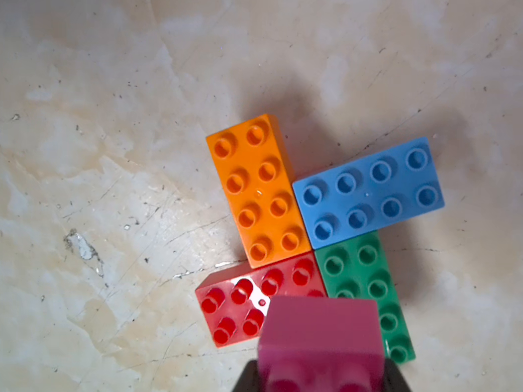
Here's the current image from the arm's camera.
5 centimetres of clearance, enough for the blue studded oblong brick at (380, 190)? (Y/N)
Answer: Y.
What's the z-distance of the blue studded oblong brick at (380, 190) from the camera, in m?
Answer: 0.153 metres.
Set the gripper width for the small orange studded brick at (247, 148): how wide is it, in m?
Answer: 0.032 metres.
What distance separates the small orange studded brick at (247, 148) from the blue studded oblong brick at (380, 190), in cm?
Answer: 6.4 centimetres.
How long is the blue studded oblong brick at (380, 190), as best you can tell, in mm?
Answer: 63 millimetres.
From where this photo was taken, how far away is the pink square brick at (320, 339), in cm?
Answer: 8.7 centimetres.
